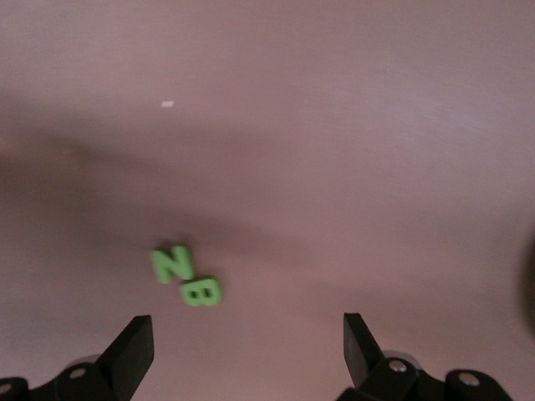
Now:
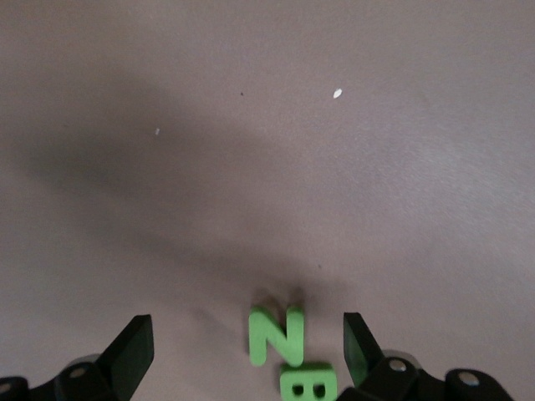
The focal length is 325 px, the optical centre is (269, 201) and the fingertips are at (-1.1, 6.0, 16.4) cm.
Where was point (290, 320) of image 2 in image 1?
[178, 251]
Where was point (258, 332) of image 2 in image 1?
[161, 264]
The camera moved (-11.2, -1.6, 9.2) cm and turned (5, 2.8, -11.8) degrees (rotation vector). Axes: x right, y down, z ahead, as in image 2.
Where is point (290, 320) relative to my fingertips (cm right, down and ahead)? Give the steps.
Match in image 1: (178, 251)
Lens distortion: small
With the camera's turn undone = (178, 251) rotated by (-5, -2.8, 11.8) degrees = (148, 259)
Disparity in x = 148 − 290 = -142 px
Pixels from centre = 148 − 269 = -121 px
Depth = (focal length × move right − pixels from centre × move ahead) ÷ disparity = (325 × (-11.2) − (-121) × 9.2) ÷ (-142) = (-3640 − (-1113.2)) ÷ (-142) = -2526.8 ÷ (-142) = 17.8 cm
Right of the camera = (x − centre x) × depth ÷ focal length = (290 − 269) × 17.8 ÷ 325 = 1.2 cm
Down from the camera = (y − centre y) × depth ÷ focal length = (320 − 201) × 17.8 ÷ 325 = 6.5 cm
From the fingertips = (right, down, depth) − fingertips = (1.2, 6.5, 17.8) − (-1.1, 6.0, 16.4) = (2.3, 0.5, 1.4) cm
Between the fingers? maybe
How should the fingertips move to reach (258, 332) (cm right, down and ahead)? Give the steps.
Match in image 1: (161, 264)
Lens distortion: small
With the camera's turn undone = (161, 264) rotated by (-5, -2.8, 11.8) degrees = (127, 269)
Disparity in x = 127 − 258 = -131 px
Pixels from centre = 127 − 269 = -142 px
Depth = (focal length × move right − pixels from centre × move ahead) ÷ disparity = (325 × (-11.2) − (-142) × 9.2) ÷ (-131) = (-3640 − (-1306.4)) ÷ (-131) = -2333.6 ÷ (-131) = 17.8 cm
Right of the camera = (x − centre x) × depth ÷ focal length = (258 − 269) × 17.8 ÷ 325 = -0.6 cm
Down from the camera = (y − centre y) × depth ÷ focal length = (332 − 201) × 17.8 ÷ 325 = 7.2 cm
From the fingertips = (right, down, depth) − fingertips = (-0.6, 7.2, 17.8) − (-1.1, 6.0, 16.4) = (0.5, 1.2, 1.4) cm
Between the fingers? maybe
